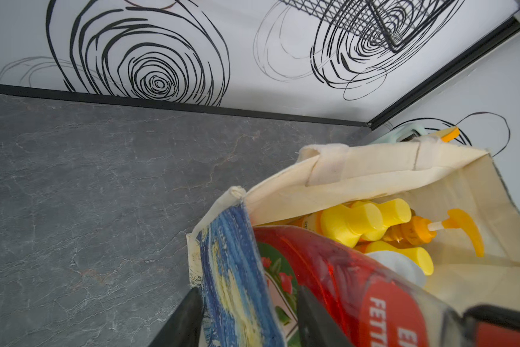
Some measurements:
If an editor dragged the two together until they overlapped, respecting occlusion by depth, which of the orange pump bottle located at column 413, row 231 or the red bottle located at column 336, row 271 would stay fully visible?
the red bottle
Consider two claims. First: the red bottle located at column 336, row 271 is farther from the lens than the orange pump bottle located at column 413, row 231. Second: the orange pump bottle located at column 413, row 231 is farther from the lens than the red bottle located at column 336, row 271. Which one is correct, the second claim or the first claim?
the second claim
